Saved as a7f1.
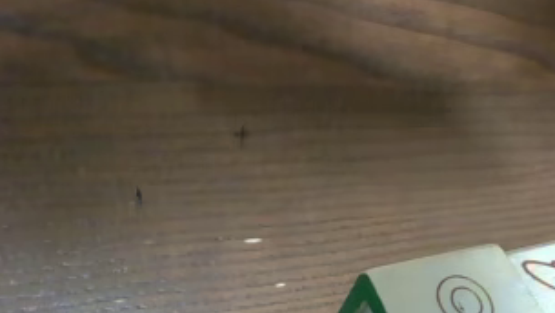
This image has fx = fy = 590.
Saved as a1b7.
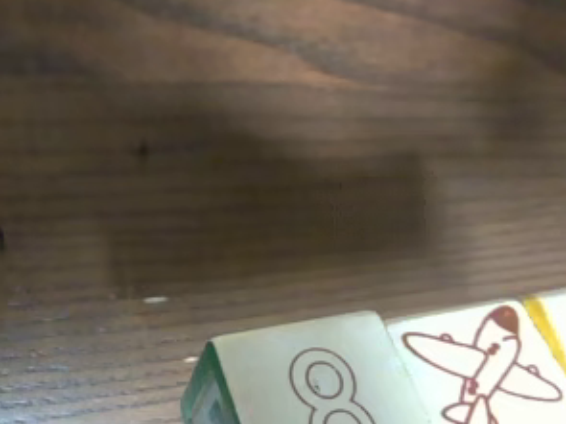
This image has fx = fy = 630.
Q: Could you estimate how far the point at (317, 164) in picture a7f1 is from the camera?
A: 20.8 cm
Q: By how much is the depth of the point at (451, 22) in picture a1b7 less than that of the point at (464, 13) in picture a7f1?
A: 3.9 cm
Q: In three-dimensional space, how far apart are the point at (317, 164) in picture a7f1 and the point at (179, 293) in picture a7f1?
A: 6.3 cm
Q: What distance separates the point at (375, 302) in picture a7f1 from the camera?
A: 9.4 cm
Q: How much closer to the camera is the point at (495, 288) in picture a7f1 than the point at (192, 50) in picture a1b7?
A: 5.3 cm
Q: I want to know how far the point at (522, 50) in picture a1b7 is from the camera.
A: 20.8 cm
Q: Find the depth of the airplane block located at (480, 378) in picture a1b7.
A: 11.4 cm
